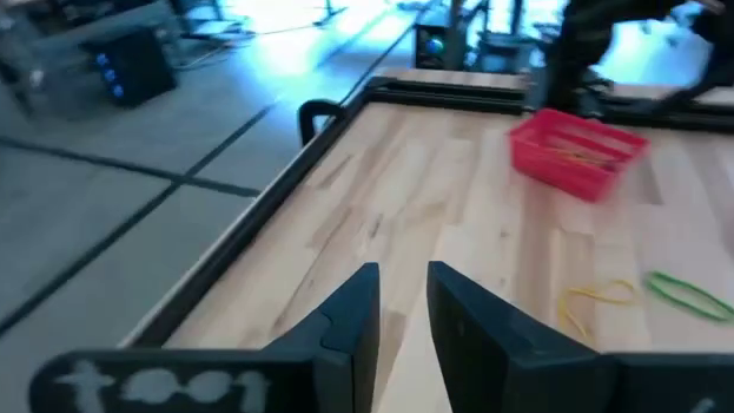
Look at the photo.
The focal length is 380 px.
Question: Estimate the camera's range to point [169, 259]. (in meters) Return JSON.
Answer: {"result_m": 1.69}

Question: Please tell me whether point [557, 117] or point [185, 259] is farther from the camera. Return JSON.
Answer: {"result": "point [185, 259]"}

Question: Check if point [50, 23] is closer to camera than point [396, 244]. Return JSON.
Answer: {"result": false}

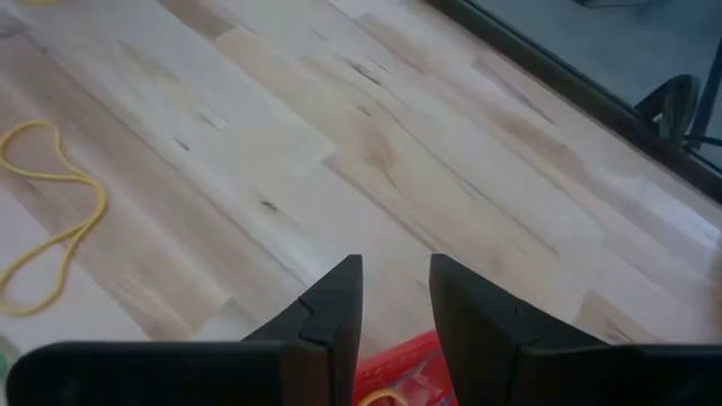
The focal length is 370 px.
Question: Estimate the camera's range to point [203, 240]. (in meters) Return JSON.
Answer: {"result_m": 0.23}

Question: Please tell me whether point [487, 328] or point [621, 378] is farther from the camera. Return JSON.
Answer: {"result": "point [487, 328]"}

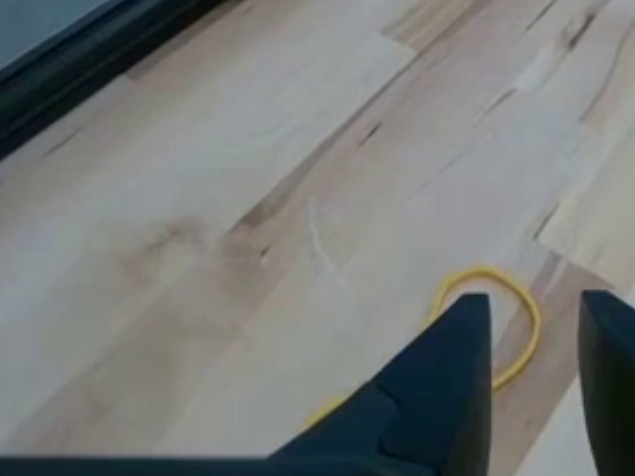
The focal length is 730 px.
Question: Estimate the camera's range to point [494, 403]. (in meters) Return JSON.
Answer: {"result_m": 0.23}

Question: Please tell me whether point [167, 429] or point [32, 167] is farther from the camera. Return JSON.
Answer: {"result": "point [32, 167]"}

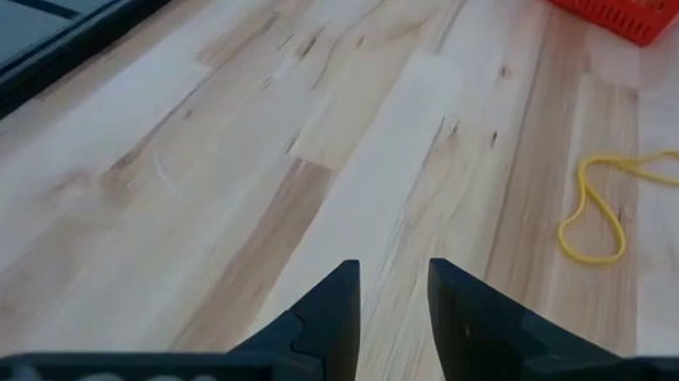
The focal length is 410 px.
Question: Estimate the camera's range to point [270, 69]. (in meters) Return JSON.
Answer: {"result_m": 0.32}

Question: Please tell me whether point [262, 42] or point [636, 150] is farther from the camera. Return JSON.
Answer: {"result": "point [262, 42]"}

